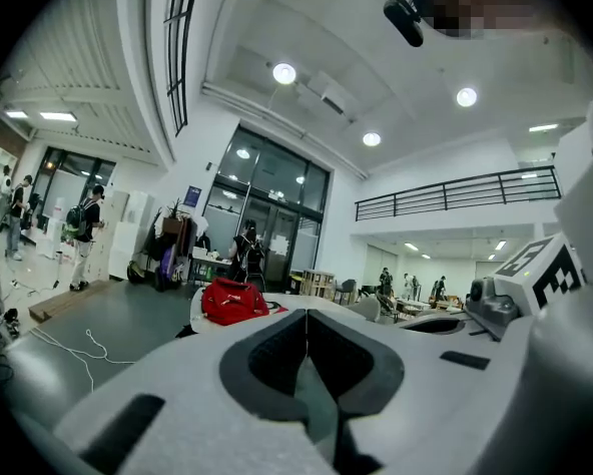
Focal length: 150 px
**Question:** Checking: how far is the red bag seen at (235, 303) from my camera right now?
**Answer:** about 753 millimeters

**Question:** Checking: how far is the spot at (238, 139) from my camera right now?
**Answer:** about 3810 millimeters

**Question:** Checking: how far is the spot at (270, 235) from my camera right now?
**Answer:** about 4214 millimeters

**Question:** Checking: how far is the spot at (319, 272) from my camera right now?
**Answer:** about 3232 millimeters

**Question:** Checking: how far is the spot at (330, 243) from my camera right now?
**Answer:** about 4884 millimeters

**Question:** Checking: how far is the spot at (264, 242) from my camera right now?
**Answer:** about 4119 millimeters

